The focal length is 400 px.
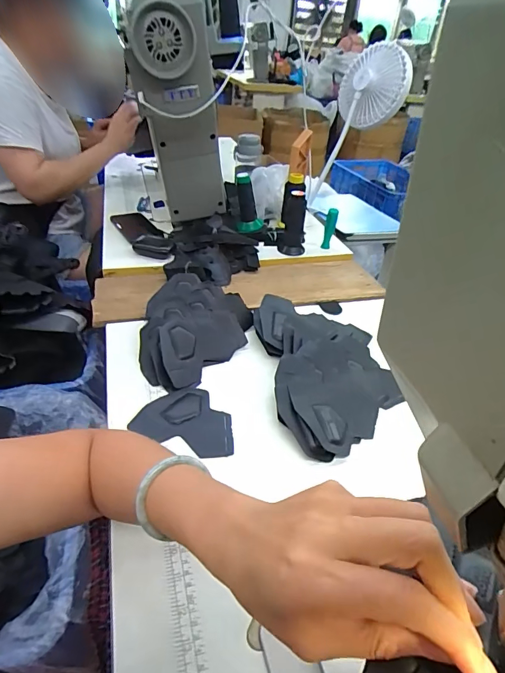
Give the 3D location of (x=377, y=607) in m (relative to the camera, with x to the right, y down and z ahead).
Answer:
(0.048, 0.103, 0.153)

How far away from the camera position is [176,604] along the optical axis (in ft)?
1.125

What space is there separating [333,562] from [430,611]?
0.038m

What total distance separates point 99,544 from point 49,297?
49.7cm

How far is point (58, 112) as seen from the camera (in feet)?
3.632

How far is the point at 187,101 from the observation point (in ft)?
2.540

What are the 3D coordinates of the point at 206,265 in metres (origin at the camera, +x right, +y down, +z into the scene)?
(-0.093, -0.145, 0.817)

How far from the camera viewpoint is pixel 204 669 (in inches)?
12.17

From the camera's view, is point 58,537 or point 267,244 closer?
point 58,537

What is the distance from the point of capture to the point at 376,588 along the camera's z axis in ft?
0.506

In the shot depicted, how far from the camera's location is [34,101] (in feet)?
3.379

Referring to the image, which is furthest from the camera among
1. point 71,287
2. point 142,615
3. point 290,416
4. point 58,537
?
point 71,287

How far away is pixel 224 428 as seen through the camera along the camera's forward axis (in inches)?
19.36

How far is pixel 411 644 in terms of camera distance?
0.162 m

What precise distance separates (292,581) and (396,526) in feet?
0.157

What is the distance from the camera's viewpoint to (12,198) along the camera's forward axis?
1.126m

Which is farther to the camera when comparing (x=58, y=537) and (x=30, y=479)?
(x=58, y=537)

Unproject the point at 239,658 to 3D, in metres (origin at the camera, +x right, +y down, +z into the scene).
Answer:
(-0.010, 0.253, 0.316)

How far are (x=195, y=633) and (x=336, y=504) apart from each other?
0.235 meters

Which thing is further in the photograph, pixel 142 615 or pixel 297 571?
pixel 142 615

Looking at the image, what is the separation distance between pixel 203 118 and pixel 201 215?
0.820ft

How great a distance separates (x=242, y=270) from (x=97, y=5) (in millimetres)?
890

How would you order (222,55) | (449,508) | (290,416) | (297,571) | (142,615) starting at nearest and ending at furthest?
(449,508)
(297,571)
(142,615)
(290,416)
(222,55)
